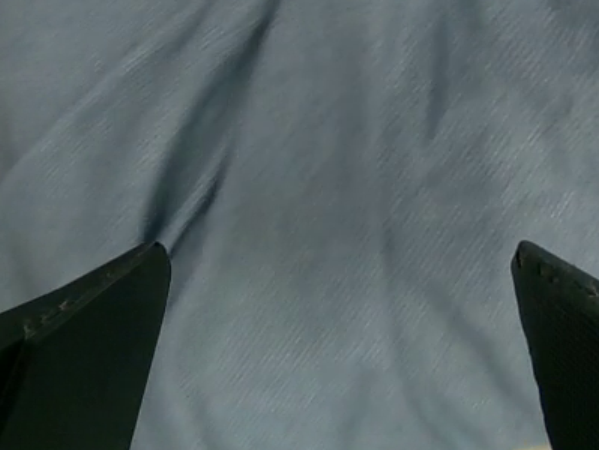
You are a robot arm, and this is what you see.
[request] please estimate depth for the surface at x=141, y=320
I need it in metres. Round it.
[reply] 0.14 m
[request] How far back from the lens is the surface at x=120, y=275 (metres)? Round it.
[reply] 0.12 m
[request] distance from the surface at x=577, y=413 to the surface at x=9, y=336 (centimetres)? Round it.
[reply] 10 cm
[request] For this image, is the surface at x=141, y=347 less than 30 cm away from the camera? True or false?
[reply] true
